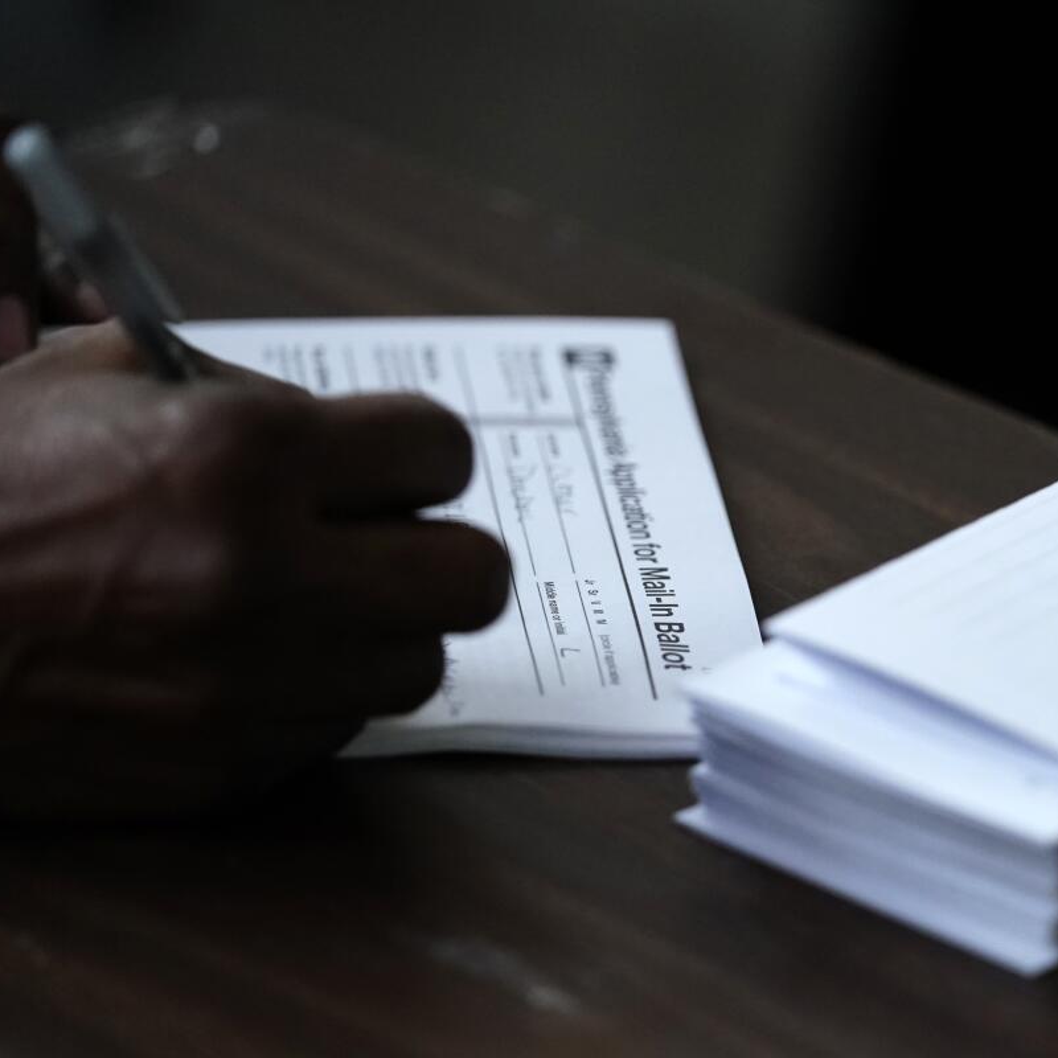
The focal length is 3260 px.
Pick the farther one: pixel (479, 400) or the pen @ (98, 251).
pixel (479, 400)
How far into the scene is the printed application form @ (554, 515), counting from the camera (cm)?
129.0 centimetres
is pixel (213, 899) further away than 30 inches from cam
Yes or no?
yes
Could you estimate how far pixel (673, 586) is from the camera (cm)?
124.0 centimetres
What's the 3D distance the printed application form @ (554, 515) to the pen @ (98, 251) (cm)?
27.8 centimetres
